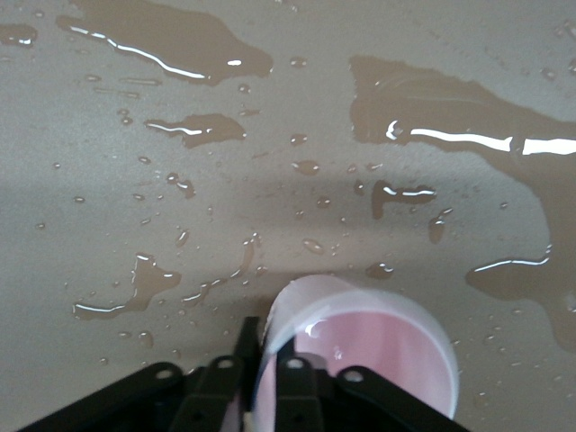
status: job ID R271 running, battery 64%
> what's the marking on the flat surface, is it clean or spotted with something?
It's spotted with clear droplets and irregular puddles of liquid.
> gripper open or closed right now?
It's mostly closed, with the jaws pinching the wall of the cup.
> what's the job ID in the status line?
R271
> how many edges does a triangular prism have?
Nine edges
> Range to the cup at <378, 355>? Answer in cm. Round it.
approx. 19 centimetres
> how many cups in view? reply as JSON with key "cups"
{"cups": 1}
